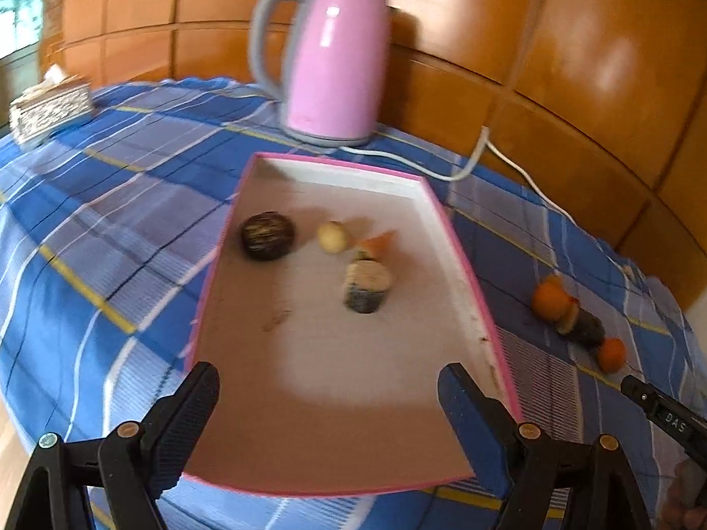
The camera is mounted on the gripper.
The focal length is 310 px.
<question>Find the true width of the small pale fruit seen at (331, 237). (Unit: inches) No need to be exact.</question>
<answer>My estimate is 1 inch.</answer>
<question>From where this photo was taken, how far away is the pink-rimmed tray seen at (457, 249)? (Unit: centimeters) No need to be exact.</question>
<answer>Its depth is about 25 centimeters.</answer>
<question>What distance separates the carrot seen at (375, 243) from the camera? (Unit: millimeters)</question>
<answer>Somewhere near 243 millimeters.</answer>
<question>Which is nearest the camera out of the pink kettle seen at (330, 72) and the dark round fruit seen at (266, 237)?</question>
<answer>That's the dark round fruit.</answer>
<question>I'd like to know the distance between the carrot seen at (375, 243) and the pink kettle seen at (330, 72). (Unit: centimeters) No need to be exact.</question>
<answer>Estimated: 25 centimeters.</answer>
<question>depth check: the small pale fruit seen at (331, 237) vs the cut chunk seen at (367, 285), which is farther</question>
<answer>The small pale fruit is the more distant one.</answer>
